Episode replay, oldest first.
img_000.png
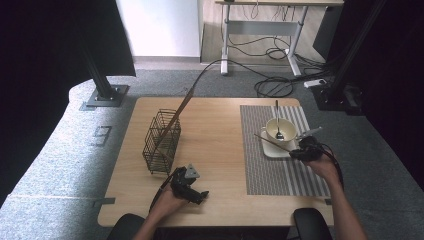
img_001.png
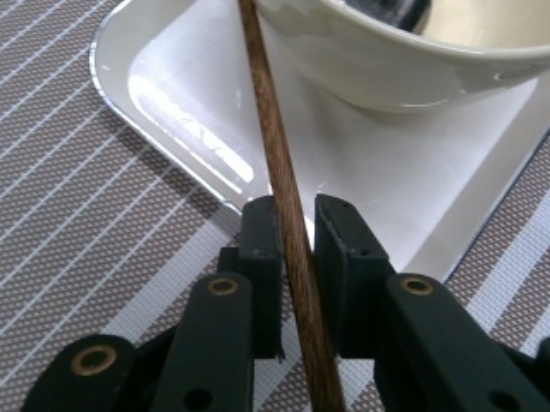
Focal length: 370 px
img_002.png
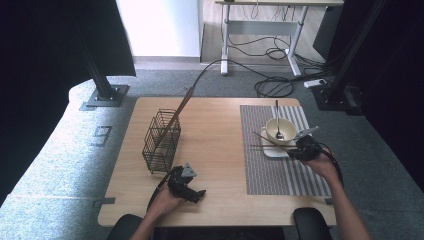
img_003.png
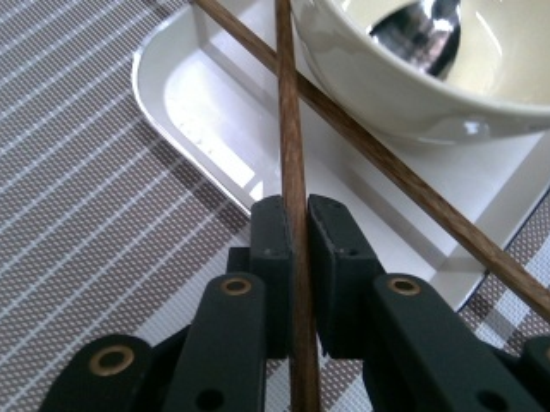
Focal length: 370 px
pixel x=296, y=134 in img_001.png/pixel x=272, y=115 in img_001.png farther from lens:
pixel x=296, y=134 in img_001.png
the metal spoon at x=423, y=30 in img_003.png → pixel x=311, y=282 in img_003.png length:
10.8 centimeters
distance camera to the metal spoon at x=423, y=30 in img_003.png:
14.0 centimeters
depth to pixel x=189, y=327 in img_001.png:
6.1 centimeters
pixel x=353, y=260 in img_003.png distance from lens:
7.8 centimeters
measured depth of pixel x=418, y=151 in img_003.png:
15.9 centimeters
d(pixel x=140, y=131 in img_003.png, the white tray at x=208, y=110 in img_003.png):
2.9 centimeters
